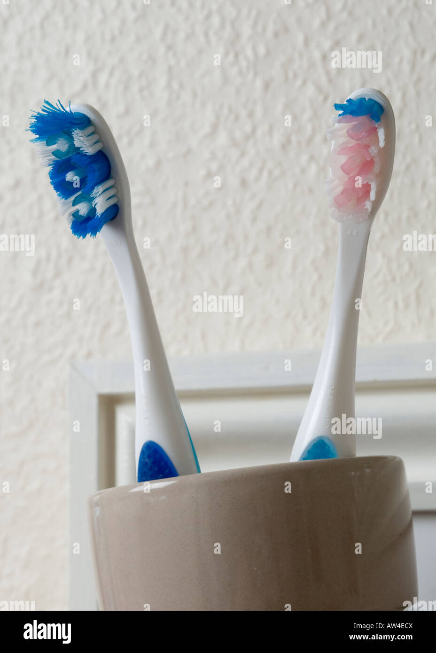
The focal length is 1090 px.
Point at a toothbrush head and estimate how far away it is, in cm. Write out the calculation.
Position in the image: (76, 165)
Edge pixels: (45, 100), (98, 230)
Apparent size = √((98 − 45)² + (230 − 100)²) = 140 px
Physical size ≈ 3.3 cm
Depth = focal length × physical size ÷ apparent size = 1090 × 3.3 ÷ 140 = 25.7 cm
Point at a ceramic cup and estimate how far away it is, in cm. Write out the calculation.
Position in the image: (259, 539)
Edge pixels: (95, 547), (410, 532)
Apparent size = √((410 − 95)² + (547 − 532)²) = 315 px
Physical size ≈ 6.4 cm
Depth = focal length × physical size ÷ apparent size = 1090 × 6.4 ÷ 315 = 22.1 cm
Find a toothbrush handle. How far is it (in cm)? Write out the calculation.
Position in the image: (150, 371)
Edge pixels: (119, 220), (172, 475)
Apparent size = √((172 − 119)² + (475 − 220)²) = 260 px
Physical size ≈ 5.8 cm
Depth = focal length × physical size ÷ apparent size = 1090 × 5.8 ÷ 260 = 24.3 cm
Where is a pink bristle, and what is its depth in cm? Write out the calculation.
Position in the image: (353, 167)
Edge pixels: (349, 215), (357, 117)
Apparent size = √((357 − 349)² + (215 − 117)²) = 98 px
Physical size ≈ 2.3 cm
Depth = focal length × physical size ÷ apparent size = 1090 × 2.3 ÷ 98 = 25.6 cm
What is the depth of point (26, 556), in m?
0.33
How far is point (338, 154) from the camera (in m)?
0.25
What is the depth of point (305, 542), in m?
0.22
